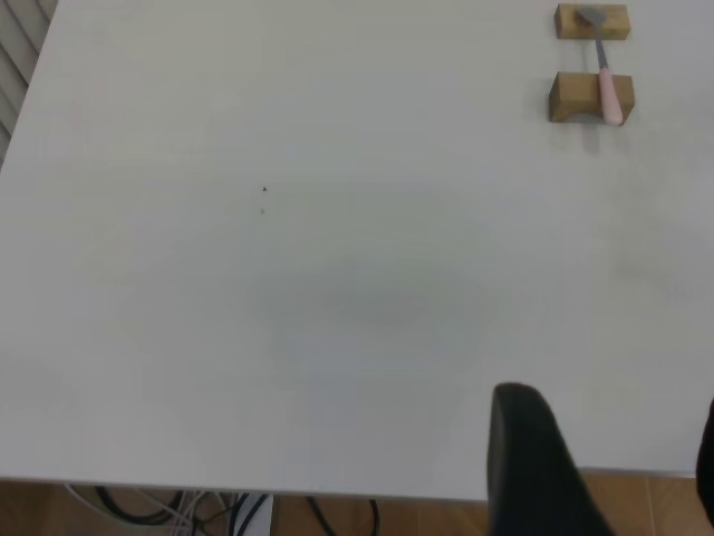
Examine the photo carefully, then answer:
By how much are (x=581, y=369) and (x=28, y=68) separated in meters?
0.60

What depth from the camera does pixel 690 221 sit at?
0.54m

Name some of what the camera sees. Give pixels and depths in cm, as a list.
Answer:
- spoon (605, 82): 54.8 cm

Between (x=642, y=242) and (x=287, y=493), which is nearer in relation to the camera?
(x=287, y=493)

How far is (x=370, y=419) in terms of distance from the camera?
47.4 centimetres

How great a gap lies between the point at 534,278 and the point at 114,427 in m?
0.32

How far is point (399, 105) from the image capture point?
23.25 inches

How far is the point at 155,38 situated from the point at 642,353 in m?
0.49

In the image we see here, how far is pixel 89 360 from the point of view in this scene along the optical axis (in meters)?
0.50

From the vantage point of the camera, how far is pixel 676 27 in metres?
0.62

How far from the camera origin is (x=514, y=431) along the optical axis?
0.341ft

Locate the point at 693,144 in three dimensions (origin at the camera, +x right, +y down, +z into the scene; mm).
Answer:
(270, -108, 568)

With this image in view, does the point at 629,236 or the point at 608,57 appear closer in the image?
the point at 629,236

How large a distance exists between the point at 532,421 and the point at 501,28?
58.4 centimetres

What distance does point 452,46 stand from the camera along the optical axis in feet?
2.03

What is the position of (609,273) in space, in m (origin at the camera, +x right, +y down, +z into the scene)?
(0.185, -0.002, 0.519)

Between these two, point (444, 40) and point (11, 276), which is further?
point (444, 40)

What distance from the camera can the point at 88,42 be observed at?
24.66 inches
